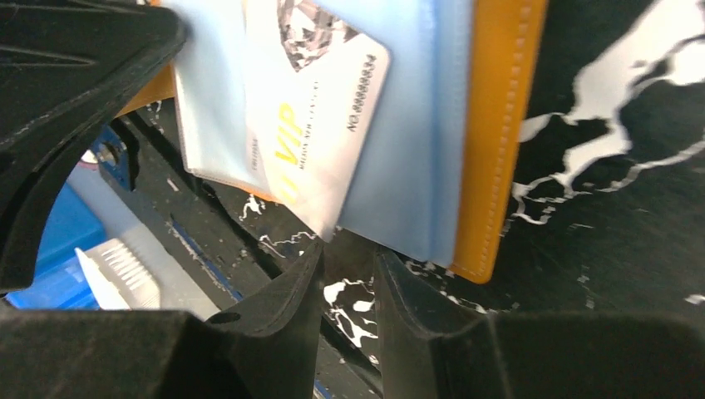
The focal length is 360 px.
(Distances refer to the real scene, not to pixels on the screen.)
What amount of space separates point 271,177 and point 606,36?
0.121 m

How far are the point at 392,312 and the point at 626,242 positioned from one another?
0.063 metres

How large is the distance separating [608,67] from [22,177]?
0.562 feet

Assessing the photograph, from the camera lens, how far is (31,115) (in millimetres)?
117

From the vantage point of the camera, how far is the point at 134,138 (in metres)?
0.259

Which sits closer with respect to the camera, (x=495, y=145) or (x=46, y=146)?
(x=495, y=145)

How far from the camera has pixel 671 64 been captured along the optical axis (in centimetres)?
7.0

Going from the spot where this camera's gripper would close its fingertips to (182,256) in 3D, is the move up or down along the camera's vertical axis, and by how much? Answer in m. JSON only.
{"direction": "down", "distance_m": 0.027}

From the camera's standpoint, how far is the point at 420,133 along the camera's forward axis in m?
0.103

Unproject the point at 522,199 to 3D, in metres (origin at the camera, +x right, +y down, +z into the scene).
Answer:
(0.049, -0.001, 0.103)

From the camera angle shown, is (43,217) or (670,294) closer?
(670,294)

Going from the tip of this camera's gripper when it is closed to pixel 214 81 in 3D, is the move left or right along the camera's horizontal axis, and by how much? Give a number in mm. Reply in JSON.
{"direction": "left", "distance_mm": 56}

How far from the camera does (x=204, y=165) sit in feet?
0.596

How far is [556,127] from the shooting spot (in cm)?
8.8

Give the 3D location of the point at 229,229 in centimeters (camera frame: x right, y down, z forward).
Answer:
(-8.3, 1.7, 24.2)

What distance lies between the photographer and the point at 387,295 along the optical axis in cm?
10.7

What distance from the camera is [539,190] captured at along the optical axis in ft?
0.324

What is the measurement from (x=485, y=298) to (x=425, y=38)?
9.1 cm

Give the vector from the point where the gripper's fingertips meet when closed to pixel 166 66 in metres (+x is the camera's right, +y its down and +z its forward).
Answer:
(-0.083, -0.081, 0.013)

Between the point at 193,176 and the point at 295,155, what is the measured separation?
14.3cm

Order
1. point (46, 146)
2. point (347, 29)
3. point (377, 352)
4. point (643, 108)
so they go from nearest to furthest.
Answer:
point (643, 108) → point (347, 29) → point (46, 146) → point (377, 352)

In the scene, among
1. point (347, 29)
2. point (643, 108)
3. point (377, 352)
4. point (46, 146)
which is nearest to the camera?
point (643, 108)

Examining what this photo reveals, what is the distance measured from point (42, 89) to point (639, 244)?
0.613 feet

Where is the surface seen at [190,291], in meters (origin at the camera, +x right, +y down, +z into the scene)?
(-0.162, 0.088, 0.358)

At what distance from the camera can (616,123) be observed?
8.0cm

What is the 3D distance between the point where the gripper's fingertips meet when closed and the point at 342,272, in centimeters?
3.3

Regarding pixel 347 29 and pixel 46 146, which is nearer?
pixel 347 29
